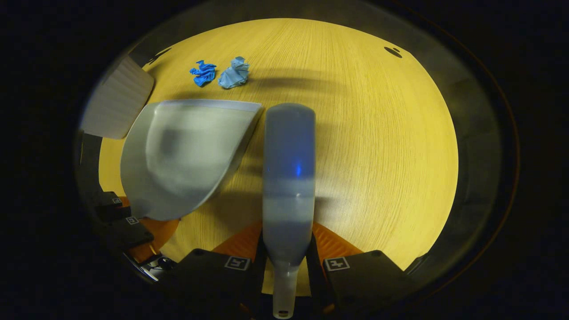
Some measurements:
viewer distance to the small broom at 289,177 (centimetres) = 8.9
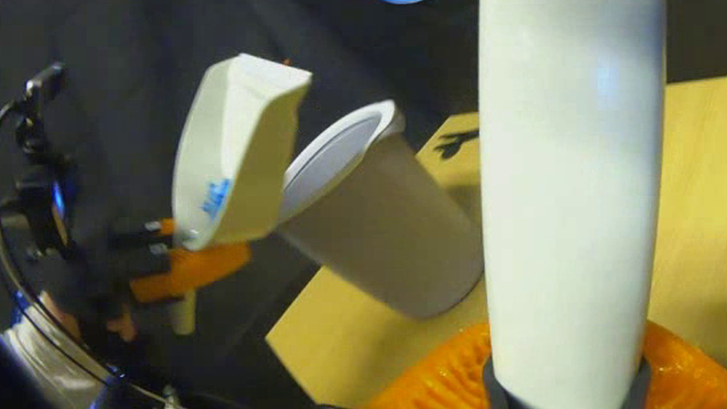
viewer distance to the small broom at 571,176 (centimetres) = 7.0
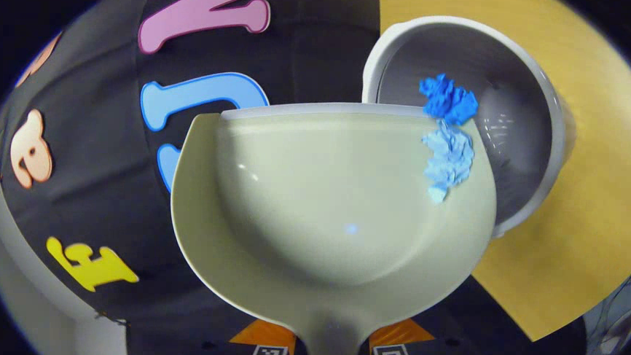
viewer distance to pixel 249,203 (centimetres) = 12.8
